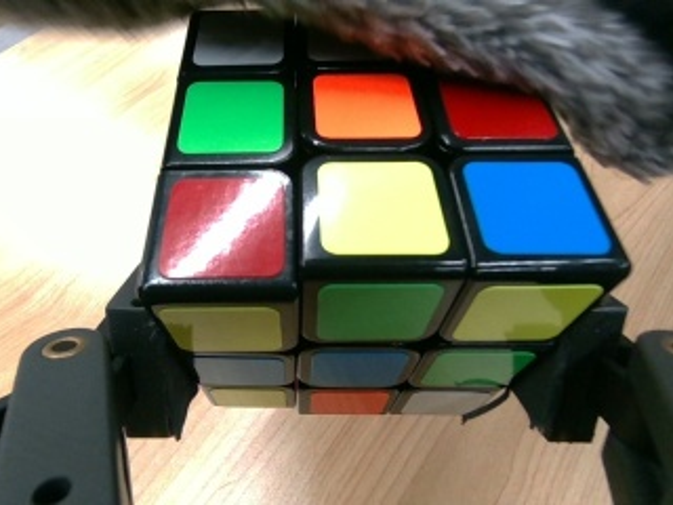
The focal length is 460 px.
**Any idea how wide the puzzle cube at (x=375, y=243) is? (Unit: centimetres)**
6.6 cm

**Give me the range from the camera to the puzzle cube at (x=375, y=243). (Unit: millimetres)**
62 mm

